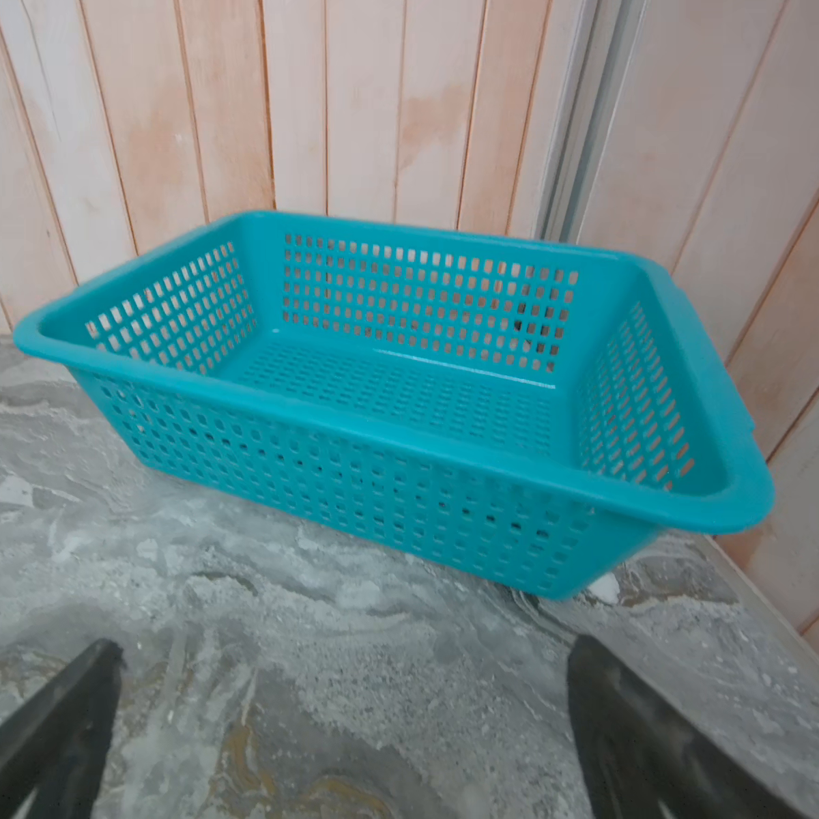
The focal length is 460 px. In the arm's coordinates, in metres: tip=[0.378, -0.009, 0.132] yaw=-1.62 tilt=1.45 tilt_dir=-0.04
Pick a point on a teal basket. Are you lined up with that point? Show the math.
Teal basket: at (476, 399)
Spot straight below the gripper: below the picture
Error right in the picture ≈ 0.109 m
Error up in the picture ≈ 0.257 m
Picture right, in the arm's axes = (cos(yaw), sin(yaw)) = (cos(-1.62), sin(-1.62)) = (-0.049, -0.999)
Picture up, in the arm's axes = (-sin(yaw), cos(yaw)) = (0.999, -0.049)
Move = error right × picture right + error up × picture up = 0.109 × (-0.049, -0.999) + 0.257 × (0.999, -0.049) = (0.251, -0.121) m
Goal = tip + move = (0.378, -0.009) + (0.251, -0.121) = (0.629, -0.130) m
Length of the move = √(0.251² + (-0.121)²) = 0.279 m
Lined up (within 0.02 m)? 0.279 ≥ 0.02, so no
